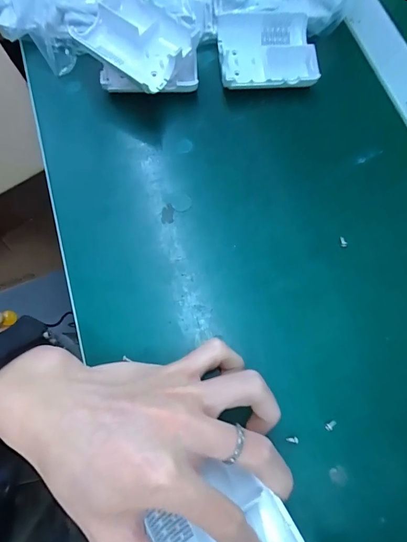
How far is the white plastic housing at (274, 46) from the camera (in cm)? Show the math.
Edges: (218, 50), (315, 50)
True span ~ 8.6 cm
Span in pixels = 315 - 218 = 97 px
Focal length ~ 340 px
Distance from the camera = focal length * true span / span in pixels = 340 * 8.6 / 97 = 30.1 cm
